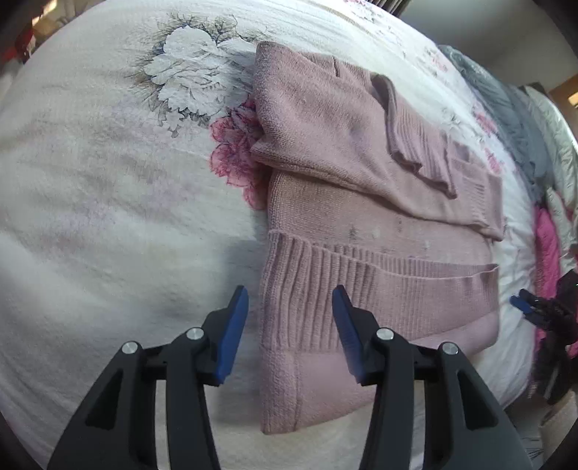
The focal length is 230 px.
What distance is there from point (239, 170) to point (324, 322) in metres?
0.136

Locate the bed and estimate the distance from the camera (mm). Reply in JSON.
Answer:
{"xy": [104, 215], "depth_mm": 123}

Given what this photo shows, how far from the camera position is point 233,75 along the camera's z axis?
0.185 meters

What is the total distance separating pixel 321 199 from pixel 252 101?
0.383ft

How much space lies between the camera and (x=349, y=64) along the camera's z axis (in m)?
0.234

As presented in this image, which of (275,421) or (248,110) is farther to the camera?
(248,110)

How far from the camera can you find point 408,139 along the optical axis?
0.805 feet

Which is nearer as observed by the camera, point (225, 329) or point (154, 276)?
point (225, 329)

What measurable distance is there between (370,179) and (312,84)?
0.369ft

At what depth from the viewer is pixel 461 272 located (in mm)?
272

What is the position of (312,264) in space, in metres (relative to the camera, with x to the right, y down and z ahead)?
(0.018, 0.022, 0.165)

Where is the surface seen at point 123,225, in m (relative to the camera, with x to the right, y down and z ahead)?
(-0.117, -0.007, 0.129)

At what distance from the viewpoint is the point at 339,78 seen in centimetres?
21.0

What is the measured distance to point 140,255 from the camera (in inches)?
5.14

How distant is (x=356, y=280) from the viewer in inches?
7.12

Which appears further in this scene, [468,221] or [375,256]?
[468,221]

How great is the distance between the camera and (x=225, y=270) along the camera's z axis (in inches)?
6.07

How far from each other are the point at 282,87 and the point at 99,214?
18.5 centimetres
